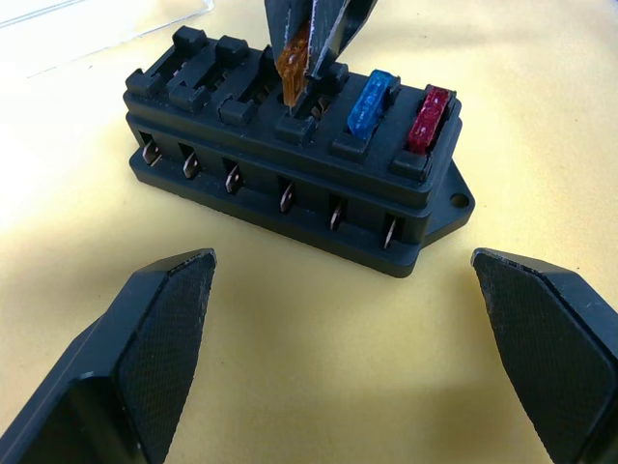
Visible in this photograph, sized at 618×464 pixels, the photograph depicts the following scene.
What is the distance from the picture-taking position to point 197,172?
0.13 meters

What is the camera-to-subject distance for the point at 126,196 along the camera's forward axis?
13.4 centimetres

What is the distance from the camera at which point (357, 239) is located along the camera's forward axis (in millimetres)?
110

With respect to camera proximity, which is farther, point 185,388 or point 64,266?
point 64,266

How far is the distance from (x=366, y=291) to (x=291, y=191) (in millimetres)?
36

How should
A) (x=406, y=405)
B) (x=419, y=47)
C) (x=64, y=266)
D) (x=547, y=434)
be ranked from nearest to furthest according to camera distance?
(x=547, y=434)
(x=406, y=405)
(x=64, y=266)
(x=419, y=47)

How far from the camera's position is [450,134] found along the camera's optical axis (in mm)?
97

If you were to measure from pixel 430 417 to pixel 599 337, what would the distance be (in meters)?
0.04

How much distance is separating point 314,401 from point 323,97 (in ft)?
0.27

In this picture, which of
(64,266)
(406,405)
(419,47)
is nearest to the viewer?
(406,405)

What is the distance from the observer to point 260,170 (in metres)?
0.11

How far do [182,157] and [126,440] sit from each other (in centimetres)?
8.6

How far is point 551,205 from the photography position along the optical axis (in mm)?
123

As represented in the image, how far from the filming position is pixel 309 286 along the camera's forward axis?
11.2cm

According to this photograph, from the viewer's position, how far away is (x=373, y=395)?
9.4cm

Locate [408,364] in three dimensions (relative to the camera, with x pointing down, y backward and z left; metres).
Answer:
(0.035, -0.098, -0.026)

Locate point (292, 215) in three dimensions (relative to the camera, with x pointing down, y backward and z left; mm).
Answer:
(-4, -116, 5)

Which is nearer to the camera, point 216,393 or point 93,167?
point 216,393

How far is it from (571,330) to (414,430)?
44 mm

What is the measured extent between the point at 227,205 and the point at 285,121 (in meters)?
0.04

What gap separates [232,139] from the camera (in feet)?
0.35

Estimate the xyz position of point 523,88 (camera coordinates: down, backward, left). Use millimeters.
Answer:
(-57, -155, -88)

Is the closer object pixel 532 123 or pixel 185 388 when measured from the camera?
pixel 185 388
